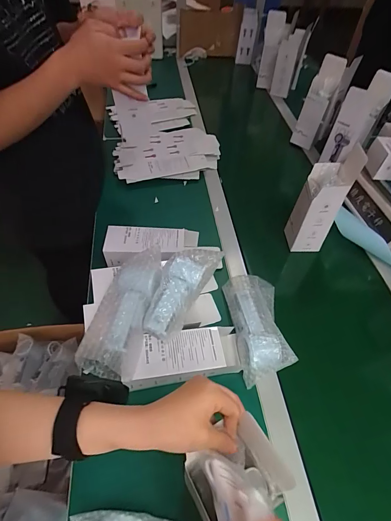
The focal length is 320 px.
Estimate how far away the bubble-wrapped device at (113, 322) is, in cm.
50.8
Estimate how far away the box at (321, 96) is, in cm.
94.9
